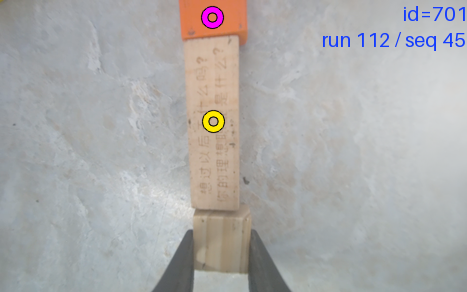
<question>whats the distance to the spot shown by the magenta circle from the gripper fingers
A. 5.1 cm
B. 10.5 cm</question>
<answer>B.</answer>
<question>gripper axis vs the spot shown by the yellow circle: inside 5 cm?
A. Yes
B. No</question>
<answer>B.</answer>
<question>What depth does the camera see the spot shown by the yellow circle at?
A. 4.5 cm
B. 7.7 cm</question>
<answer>B.</answer>
